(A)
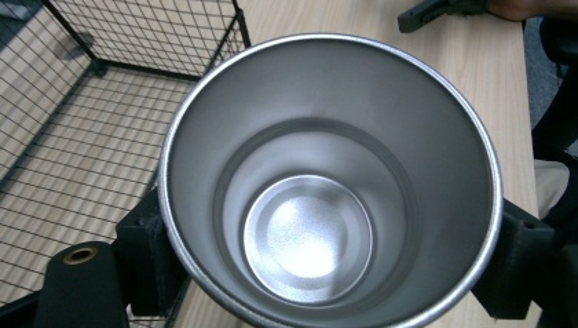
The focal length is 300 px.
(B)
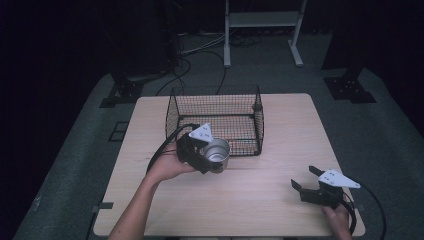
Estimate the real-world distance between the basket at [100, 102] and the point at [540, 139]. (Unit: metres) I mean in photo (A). Roughly 0.622 m
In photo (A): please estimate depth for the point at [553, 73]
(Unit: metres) Roughly 1.123 m
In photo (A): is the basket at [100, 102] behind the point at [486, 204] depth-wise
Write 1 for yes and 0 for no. 1
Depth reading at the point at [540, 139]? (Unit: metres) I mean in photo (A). Roughly 0.470 m
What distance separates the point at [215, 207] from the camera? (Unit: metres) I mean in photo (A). Roughly 0.088 m
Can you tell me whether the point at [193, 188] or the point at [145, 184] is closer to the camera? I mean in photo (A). The point at [193, 188]
